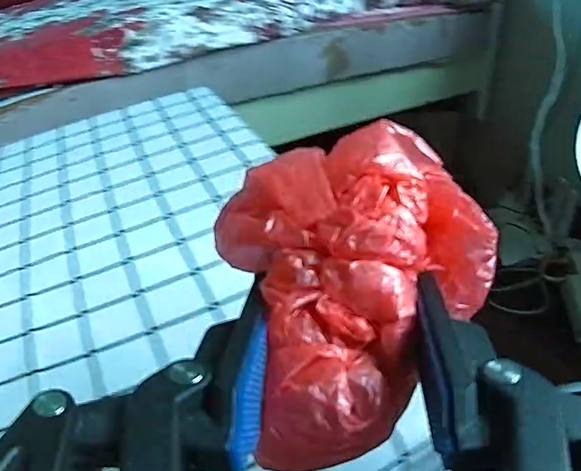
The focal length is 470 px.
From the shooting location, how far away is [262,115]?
2.528 feet

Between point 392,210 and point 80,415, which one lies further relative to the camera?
point 392,210

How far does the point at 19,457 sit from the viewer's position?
0.196ft

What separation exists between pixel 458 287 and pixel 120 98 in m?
0.62

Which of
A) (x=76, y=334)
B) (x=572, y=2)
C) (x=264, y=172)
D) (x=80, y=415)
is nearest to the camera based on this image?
(x=80, y=415)

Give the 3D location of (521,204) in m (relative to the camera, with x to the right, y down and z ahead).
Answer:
(0.541, -0.062, 0.992)

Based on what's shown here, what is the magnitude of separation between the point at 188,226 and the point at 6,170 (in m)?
0.28

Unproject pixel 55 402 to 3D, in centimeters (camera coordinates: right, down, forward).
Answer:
(-4.3, 3.1, 7.2)

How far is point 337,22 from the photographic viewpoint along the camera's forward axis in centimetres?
73.5

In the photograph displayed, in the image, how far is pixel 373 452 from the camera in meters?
0.22

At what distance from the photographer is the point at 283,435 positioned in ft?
0.30

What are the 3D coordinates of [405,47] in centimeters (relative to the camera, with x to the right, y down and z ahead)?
(22.0, -36.3, 82.1)

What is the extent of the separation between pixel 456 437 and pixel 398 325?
34 mm

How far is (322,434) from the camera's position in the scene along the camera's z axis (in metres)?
0.09

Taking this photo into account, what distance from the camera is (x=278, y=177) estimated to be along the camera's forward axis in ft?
0.41

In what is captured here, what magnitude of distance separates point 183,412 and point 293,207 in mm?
60

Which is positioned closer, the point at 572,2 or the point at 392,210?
the point at 392,210

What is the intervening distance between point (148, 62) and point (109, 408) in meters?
0.63

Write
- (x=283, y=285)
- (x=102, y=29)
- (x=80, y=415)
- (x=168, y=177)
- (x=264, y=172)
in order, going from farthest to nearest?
1. (x=102, y=29)
2. (x=168, y=177)
3. (x=264, y=172)
4. (x=283, y=285)
5. (x=80, y=415)

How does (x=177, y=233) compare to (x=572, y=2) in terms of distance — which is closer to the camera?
(x=177, y=233)

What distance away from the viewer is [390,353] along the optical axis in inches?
3.87

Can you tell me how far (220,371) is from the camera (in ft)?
0.27

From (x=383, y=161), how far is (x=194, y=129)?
0.42m
